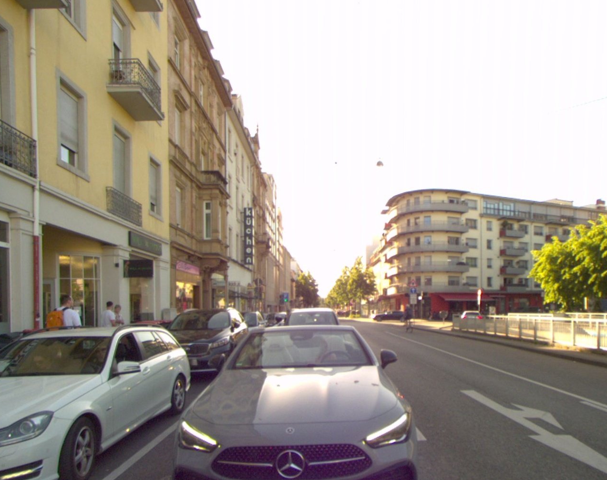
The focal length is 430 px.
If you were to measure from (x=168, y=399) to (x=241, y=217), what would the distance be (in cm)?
3169

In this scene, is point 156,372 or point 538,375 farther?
point 538,375

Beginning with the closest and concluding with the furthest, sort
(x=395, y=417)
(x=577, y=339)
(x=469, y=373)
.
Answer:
1. (x=395, y=417)
2. (x=469, y=373)
3. (x=577, y=339)

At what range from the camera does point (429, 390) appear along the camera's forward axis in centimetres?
824

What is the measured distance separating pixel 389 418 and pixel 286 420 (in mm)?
833

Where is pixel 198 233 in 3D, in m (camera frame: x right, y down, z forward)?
(-5.68, -0.23, 24.33)

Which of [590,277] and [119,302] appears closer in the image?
[119,302]

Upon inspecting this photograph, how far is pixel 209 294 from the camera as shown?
2579 cm

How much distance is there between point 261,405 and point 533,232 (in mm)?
74363

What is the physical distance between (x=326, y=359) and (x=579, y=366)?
1051cm

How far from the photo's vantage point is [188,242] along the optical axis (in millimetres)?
22345

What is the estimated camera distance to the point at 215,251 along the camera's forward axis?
79.6 ft

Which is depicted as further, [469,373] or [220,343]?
[469,373]

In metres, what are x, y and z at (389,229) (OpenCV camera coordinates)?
(14.94, -1.63, 75.84)

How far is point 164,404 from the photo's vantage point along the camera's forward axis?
19.5ft

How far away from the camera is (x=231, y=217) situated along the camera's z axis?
108 ft

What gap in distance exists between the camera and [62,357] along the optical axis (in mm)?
4879

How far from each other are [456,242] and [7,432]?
63.8m

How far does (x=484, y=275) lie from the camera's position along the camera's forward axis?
63.0 m

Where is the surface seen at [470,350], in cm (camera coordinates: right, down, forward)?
(640, 421, 1586)

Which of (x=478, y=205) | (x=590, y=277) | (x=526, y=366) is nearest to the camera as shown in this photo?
(x=526, y=366)

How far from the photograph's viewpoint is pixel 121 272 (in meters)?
14.9

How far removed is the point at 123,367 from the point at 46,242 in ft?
30.3
